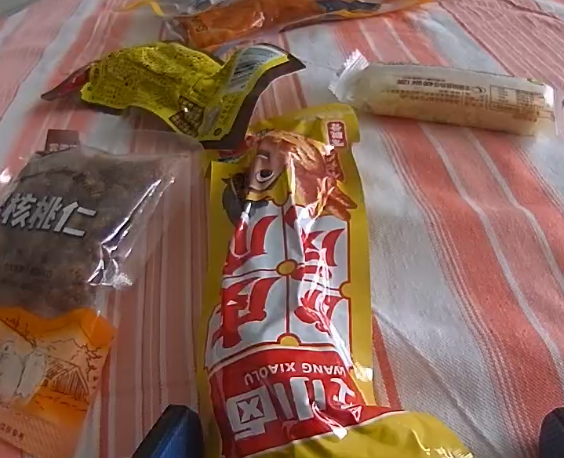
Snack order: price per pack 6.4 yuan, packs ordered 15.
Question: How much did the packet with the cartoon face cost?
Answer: The photo doesn't show what that packet cost.

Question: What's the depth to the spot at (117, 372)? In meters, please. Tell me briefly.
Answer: Roughly 0.136 meters.

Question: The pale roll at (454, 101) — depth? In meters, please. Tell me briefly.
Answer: Approximately 0.191 meters.

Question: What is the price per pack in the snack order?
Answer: The price per pack is 6.4 yuan.

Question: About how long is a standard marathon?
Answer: A standard marathon is about 42.2 kilometres long.

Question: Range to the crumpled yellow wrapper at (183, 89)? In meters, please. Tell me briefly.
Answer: Estimated at 0.219 meters.

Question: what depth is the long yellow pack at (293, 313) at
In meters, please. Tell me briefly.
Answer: 0.114 meters or so.

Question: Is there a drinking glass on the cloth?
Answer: No, there is no drinking glass in view.

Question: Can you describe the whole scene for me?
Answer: Several packaged snacks are spread out on a striped cloth in pinkish red and white. A large red, white and yellow packet lies in the middle, with other wrapped items around it. Two dark gripper tips show at the bottom edge.

